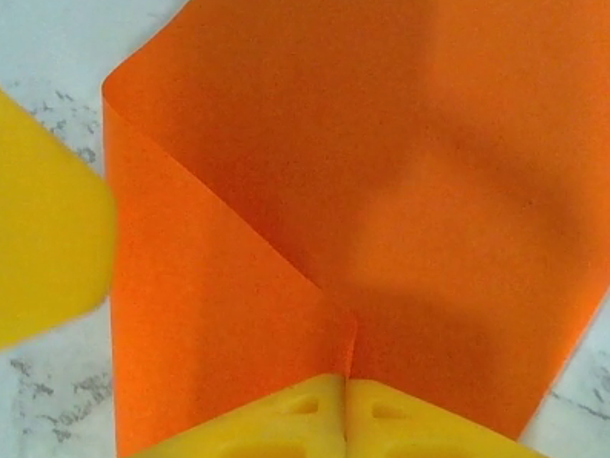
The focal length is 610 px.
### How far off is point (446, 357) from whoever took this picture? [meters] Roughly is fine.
around 0.09 meters

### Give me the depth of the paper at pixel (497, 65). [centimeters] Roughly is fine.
around 10 centimeters

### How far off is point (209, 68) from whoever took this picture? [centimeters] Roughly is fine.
around 12 centimeters

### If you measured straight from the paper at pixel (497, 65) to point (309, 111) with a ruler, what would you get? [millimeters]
around 35 millimeters

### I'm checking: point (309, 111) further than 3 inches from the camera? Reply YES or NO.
YES

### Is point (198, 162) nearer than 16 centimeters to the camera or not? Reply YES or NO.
YES

